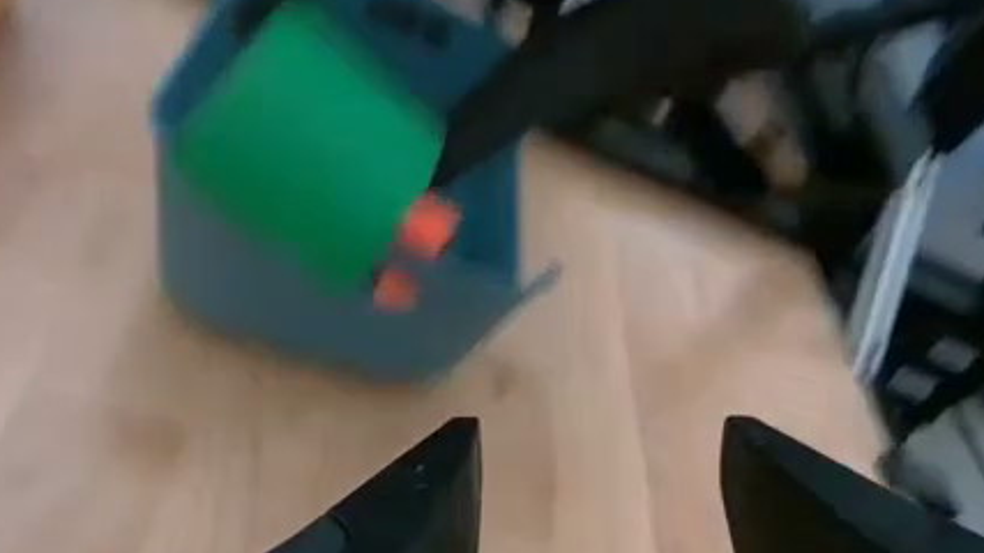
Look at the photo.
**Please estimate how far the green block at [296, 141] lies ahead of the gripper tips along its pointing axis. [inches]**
About 0.4 inches

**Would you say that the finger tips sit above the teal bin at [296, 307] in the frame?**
No

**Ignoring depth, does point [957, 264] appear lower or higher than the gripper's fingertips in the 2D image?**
Higher

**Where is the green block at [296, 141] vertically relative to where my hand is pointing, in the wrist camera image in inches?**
1.8 inches up

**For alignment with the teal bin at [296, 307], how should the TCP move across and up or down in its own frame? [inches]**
3.6 inches to the left; 1.0 inches down

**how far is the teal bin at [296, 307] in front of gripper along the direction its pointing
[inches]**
About 5.8 inches

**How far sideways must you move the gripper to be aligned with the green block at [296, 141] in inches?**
1.7 inches to the left

